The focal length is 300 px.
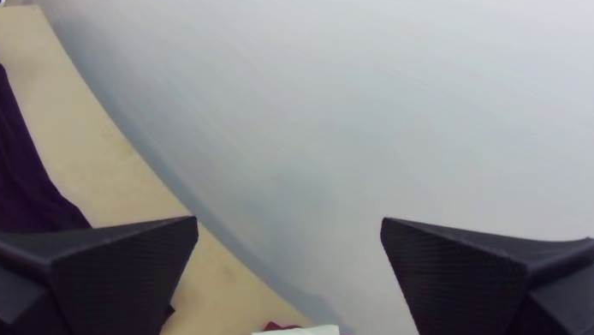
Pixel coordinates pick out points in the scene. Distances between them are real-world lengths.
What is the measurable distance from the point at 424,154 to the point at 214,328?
1.500ft

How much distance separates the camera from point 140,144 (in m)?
0.67

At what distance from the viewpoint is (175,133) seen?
24.60 inches

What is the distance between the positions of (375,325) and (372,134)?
485mm

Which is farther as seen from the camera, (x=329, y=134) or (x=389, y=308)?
(x=389, y=308)

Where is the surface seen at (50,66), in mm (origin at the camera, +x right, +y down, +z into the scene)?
(-546, -214, 448)

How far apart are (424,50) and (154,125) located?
0.60m

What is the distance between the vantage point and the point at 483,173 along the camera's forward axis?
0.47 metres

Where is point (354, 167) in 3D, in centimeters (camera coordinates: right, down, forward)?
(10.7, 0.0, 54.0)

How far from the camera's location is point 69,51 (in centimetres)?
65.4

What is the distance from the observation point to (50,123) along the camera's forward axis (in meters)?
0.39

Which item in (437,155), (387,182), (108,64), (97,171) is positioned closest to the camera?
(97,171)

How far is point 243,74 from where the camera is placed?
0.54m

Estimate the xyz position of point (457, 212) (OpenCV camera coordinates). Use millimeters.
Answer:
(313, 92, 510)

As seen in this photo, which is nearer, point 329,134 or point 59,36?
point 329,134

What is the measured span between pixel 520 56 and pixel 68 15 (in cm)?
117.5

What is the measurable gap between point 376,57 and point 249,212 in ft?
1.34

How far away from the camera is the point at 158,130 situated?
2.091ft

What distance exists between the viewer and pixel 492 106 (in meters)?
0.43

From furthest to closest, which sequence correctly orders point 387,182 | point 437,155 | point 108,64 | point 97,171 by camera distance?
point 108,64 → point 387,182 → point 437,155 → point 97,171

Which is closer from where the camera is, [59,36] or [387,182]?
[387,182]

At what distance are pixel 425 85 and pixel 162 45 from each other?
21.65 inches

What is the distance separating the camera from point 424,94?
18.17 inches
